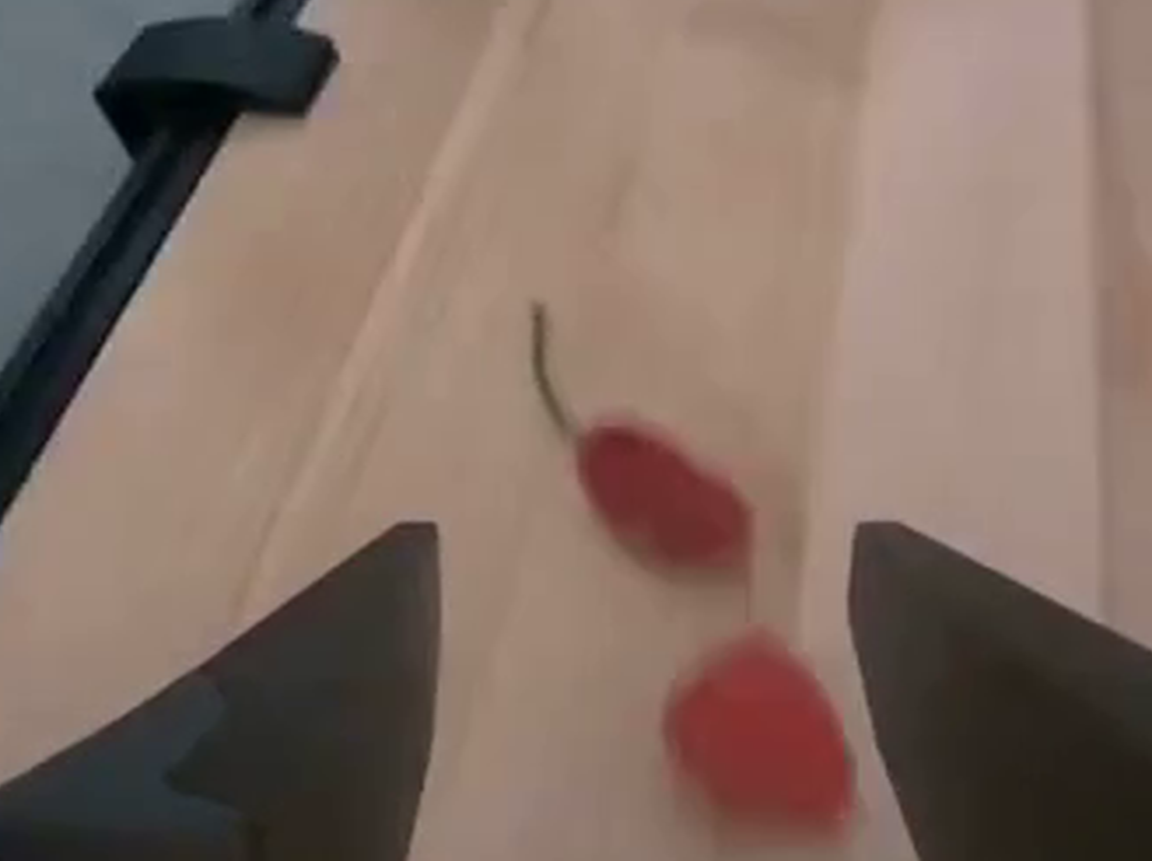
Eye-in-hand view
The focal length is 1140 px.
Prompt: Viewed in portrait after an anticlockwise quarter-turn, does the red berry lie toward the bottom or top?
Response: top

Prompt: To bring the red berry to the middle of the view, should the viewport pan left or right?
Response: right

